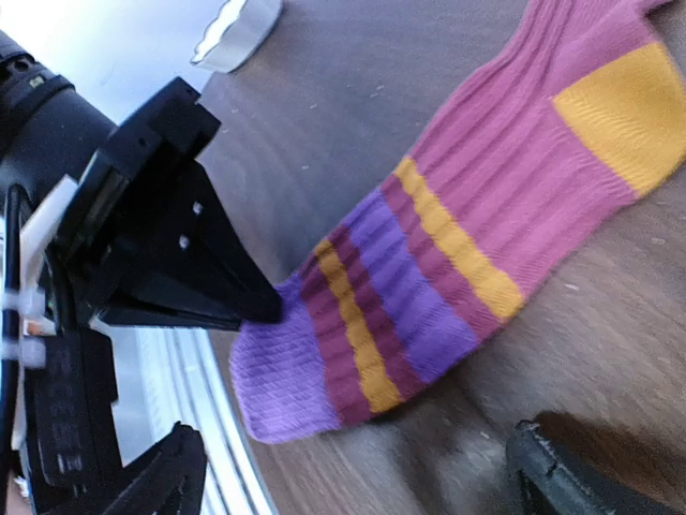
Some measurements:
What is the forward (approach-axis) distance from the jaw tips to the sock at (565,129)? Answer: Close to 4.8 centimeters.
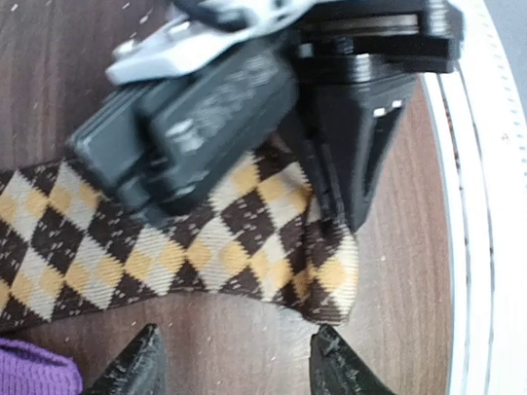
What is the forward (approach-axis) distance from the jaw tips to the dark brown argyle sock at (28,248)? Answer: Close to 4.2 centimeters.
